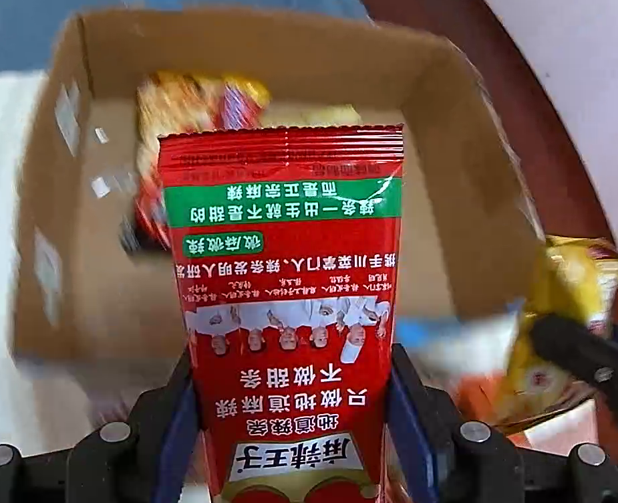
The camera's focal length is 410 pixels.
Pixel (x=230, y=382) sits 99 mm from the camera.
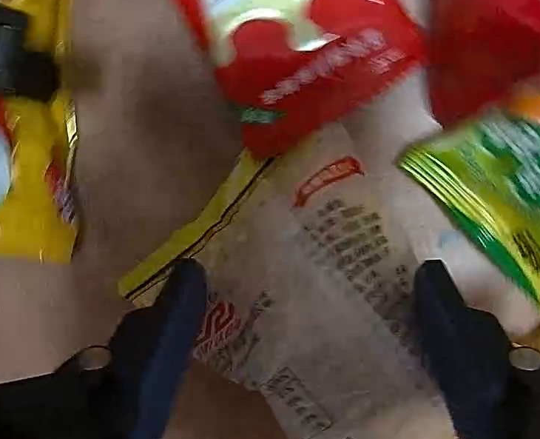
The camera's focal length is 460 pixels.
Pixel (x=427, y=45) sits 120 mm from the camera.
